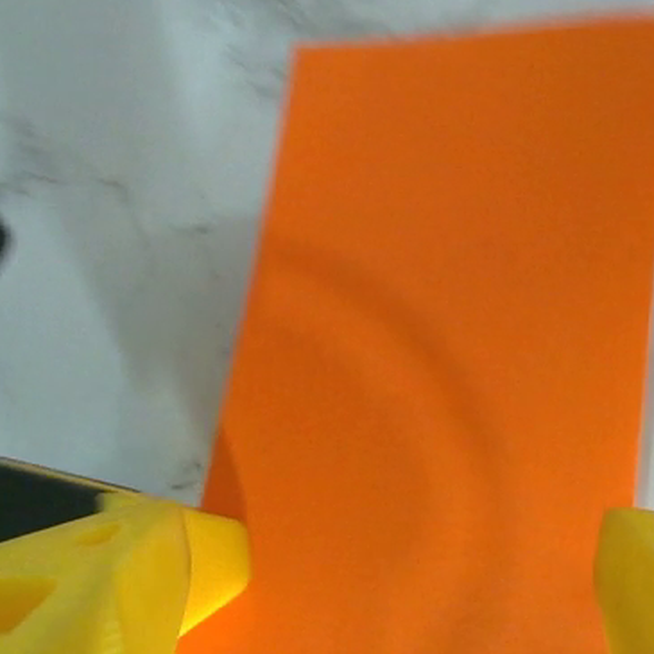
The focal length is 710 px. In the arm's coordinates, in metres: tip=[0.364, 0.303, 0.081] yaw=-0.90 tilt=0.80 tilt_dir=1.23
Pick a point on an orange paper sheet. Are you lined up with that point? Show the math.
Orange paper sheet: pixel (429, 447)
Where the gripper would land, going straight down: (544, 501)
Offset right in the image ≈ -0.026 m
Offset up in the image ≈ 0.011 m
Image right, in the arm's axes = (cos(yaw), sin(yaw)) = (cos(-0.90), sin(-0.90)) = (0.622, -0.783)
Image up, in the arm's axes = (-sin(yaw), cos(yaw)) = (0.783, 0.622)
Move = offset right × image right + offset up × image up = -0.026 × (0.622, -0.783) + 0.011 × (0.783, 0.622) = (-0.008, 0.027) m
Goal = tip + move = (0.364, 0.303) + (-0.008, 0.027) = (0.356, 0.330) m
Distance to move = √((-0.008)² + 0.027²) = 0.028 m
Lined up (within 0.02 m)? 0.028 ≥ 0.02, so no
